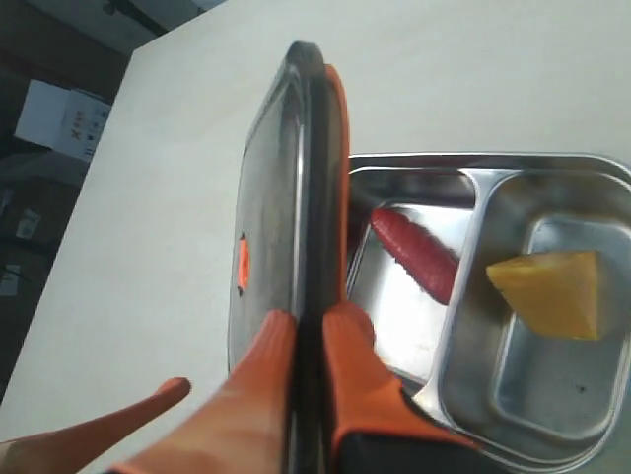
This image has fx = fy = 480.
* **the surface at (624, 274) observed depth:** 26.0 cm.
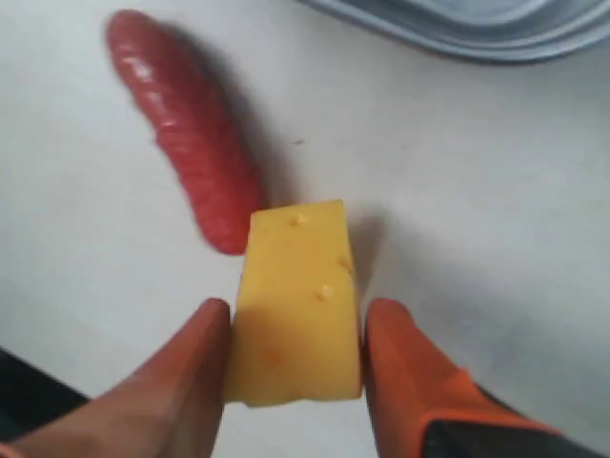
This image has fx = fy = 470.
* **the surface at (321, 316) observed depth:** 10.9 cm.
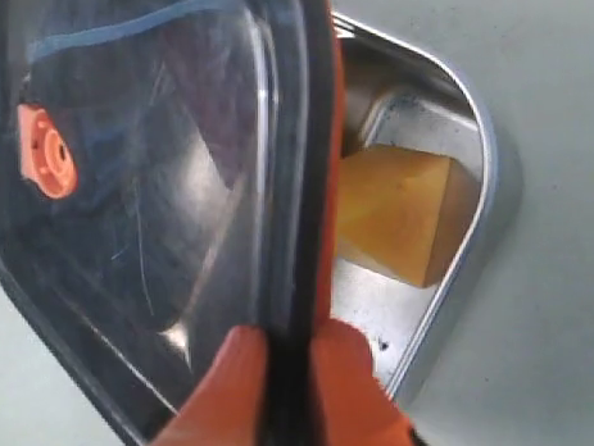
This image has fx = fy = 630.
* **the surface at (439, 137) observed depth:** 23.2 cm.
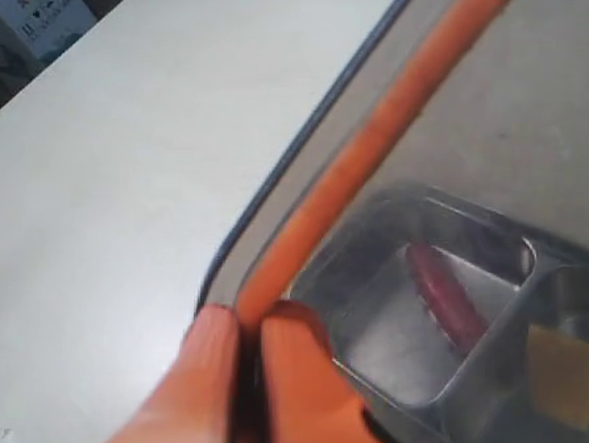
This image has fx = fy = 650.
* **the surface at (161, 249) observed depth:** 63.3 cm.
